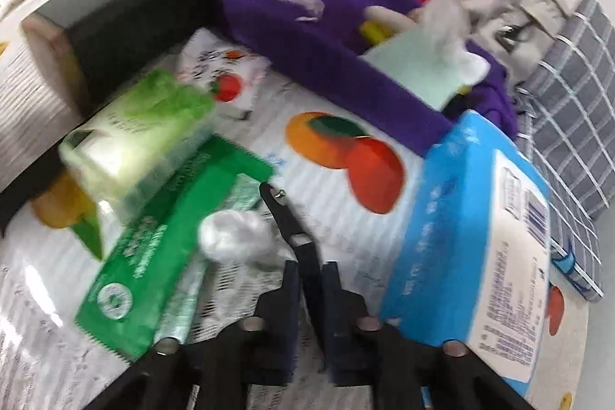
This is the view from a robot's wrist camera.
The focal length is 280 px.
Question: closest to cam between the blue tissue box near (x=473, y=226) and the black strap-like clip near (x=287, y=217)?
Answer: blue tissue box

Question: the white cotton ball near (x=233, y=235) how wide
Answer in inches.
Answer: 0.9

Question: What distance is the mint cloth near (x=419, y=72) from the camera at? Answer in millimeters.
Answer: 176

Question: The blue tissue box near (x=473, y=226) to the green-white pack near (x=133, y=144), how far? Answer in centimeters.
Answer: 15.1

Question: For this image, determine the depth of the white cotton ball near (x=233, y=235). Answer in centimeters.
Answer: 11.4

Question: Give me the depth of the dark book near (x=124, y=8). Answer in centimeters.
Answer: 10.0

